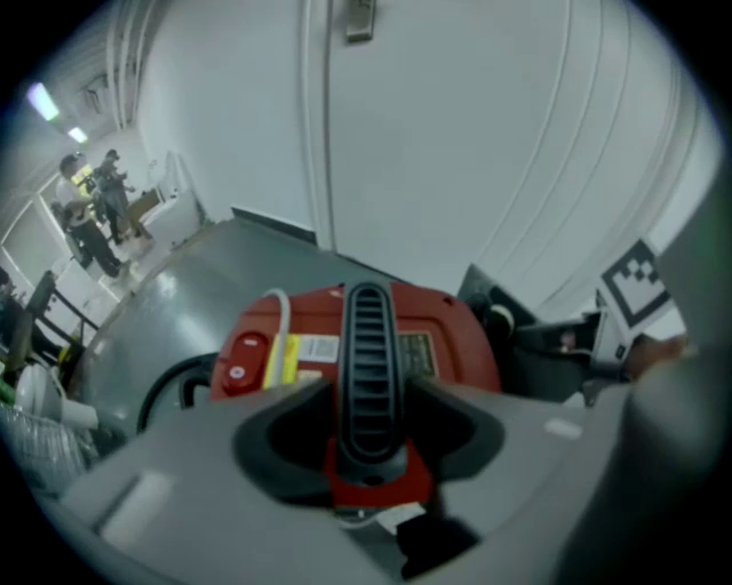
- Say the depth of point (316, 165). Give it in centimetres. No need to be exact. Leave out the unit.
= 53
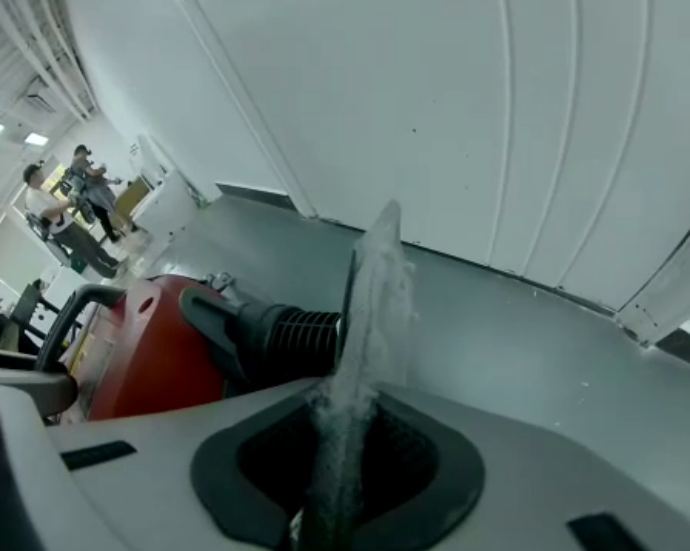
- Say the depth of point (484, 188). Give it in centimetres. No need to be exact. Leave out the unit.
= 35
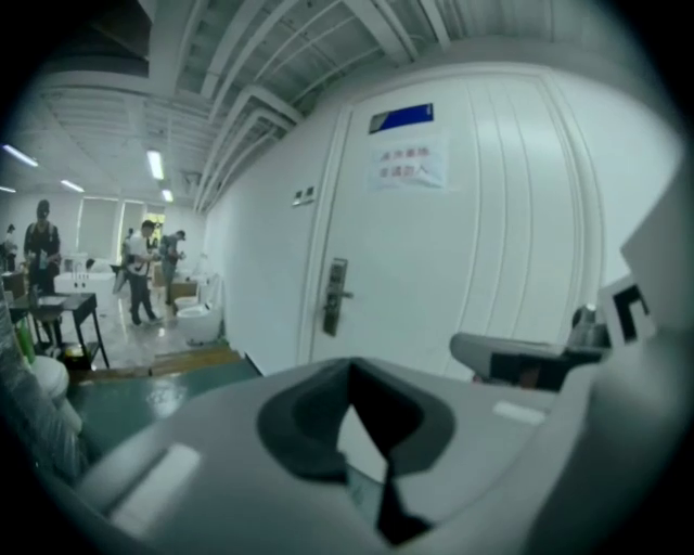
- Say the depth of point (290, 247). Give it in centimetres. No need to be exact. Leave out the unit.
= 89
